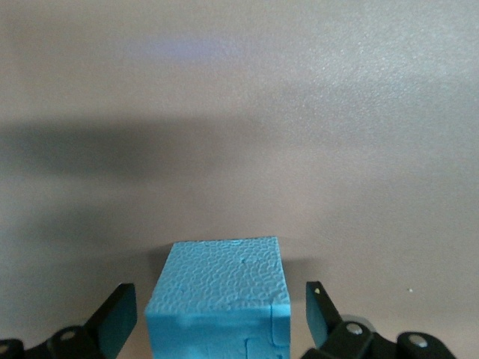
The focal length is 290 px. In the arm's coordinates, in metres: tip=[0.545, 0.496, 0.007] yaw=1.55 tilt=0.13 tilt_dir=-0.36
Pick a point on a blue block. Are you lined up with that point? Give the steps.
Blue block: pixel (218, 295)
Where the gripper would land: (223, 277)
Gap right in the image ≈ 0.003 m
Gap up in the image ≈ 0.022 m, ignoring height (the point only appears below the landing spot because of the viewpoint)
Image right, in the arm's axes = (cos(yaw), sin(yaw)) = (cos(1.55), sin(1.55)) = (0.021, 1.000)
Image up, in the arm's axes = (-sin(yaw), cos(yaw)) = (-1.000, 0.021)
Move = gap right × image right + gap up × image up = 0.003 × (0.021, 1.000) + 0.022 × (-1.000, 0.021) = (-0.022, 0.003) m
New position = tip + move = (0.545, 0.496) + (-0.022, 0.003) = (0.523, 0.499) m
Distance to move = √((-0.022)² + 0.003²) = 0.022 m
Lined up (within 0.02 m)? 0.022 ≥ 0.02, so no
